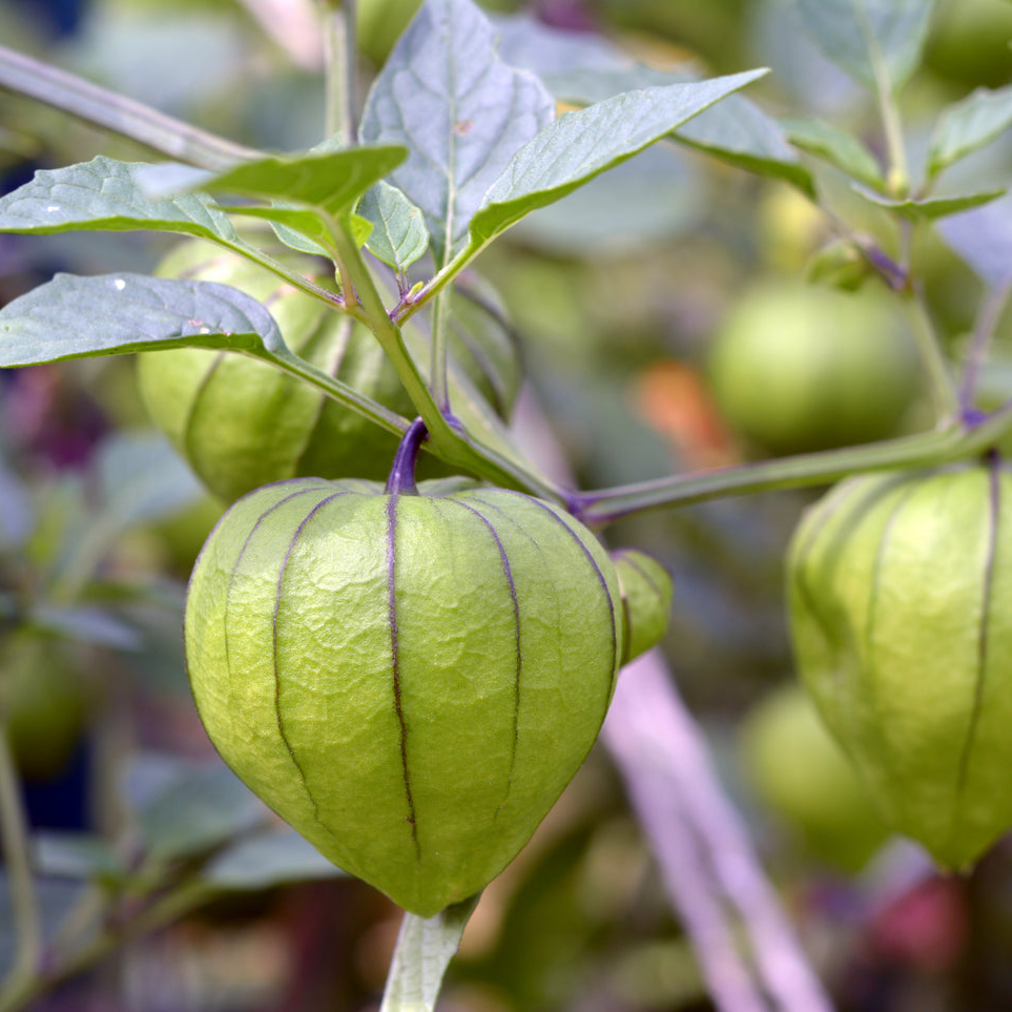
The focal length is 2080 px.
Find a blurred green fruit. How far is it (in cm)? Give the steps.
Position in the image: (287, 409)
Edges: (144, 394), (517, 372)
Apparent span = √((517 - 144)² + (394 - 372)²) = 374 px
Physical span ≈ 4.4 cm
Depth = focal length × physical span / apparent span = 2080 × 4.4 / 374 = 24.5 cm
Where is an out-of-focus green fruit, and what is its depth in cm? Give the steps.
Position in the image: (966, 636)
Edges: (935, 858), (993, 459)
Apparent span = √((993 - 935)² + (858 - 459)²) = 403 px
Physical span ≈ 4.8 cm
Depth = focal length × physical span / apparent span = 2080 × 4.8 / 403 = 24.8 cm
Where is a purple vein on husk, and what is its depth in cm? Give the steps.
Position in the image: (980, 643)
Edges: (953, 841), (995, 460)
Apparent span = √((995 - 953)² + (841 - 460)²) = 383 px
Physical span ≈ 4.6 cm
Depth = focal length × physical span / apparent span = 2080 × 4.6 / 383 = 25.0 cm
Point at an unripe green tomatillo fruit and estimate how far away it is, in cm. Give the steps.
Position in the image: (404, 670)
Edges: (203, 552), (574, 770)
Apparent span = √((574 - 203)² + (770 - 552)²) = 430 px
Physical span ≈ 4.2 cm
Depth = focal length × physical span / apparent span = 2080 × 4.2 / 430 = 20.3 cm
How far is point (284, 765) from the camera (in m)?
0.203
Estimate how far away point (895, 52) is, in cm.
27.9
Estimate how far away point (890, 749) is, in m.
0.255
